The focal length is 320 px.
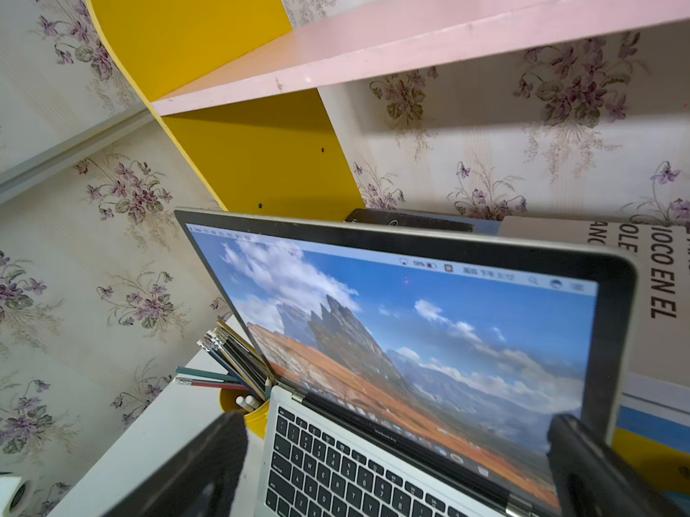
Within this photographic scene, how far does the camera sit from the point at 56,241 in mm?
586

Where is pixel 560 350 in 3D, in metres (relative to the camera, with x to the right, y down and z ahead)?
(0.087, 0.035, 0.118)

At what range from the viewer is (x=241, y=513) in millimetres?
444

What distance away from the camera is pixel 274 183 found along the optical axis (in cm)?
43.2

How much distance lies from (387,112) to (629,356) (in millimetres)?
446

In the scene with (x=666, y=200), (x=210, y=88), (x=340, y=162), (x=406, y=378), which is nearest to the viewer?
(x=406, y=378)

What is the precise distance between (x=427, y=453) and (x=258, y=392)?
0.277 meters

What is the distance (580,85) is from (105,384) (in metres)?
0.875

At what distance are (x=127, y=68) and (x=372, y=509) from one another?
1.365 ft

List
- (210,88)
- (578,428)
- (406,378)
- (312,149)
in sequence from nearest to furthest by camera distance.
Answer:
1. (578,428)
2. (406,378)
3. (210,88)
4. (312,149)

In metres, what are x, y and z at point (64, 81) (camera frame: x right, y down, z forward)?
(-0.429, -0.258, 0.554)

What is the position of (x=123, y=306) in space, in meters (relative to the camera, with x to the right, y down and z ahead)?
(-0.410, 0.083, 0.667)

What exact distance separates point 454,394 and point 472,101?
1.127ft

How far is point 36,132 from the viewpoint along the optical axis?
545mm

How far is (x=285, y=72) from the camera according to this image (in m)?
0.191

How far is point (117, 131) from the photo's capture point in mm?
581

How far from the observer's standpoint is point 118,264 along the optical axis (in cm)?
64.9

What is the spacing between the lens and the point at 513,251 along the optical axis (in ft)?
0.357

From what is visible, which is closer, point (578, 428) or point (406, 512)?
point (578, 428)

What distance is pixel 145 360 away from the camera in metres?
0.712

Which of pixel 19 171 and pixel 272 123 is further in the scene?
pixel 19 171

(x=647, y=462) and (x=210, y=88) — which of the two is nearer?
(x=210, y=88)

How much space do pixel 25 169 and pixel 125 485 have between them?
1.531ft
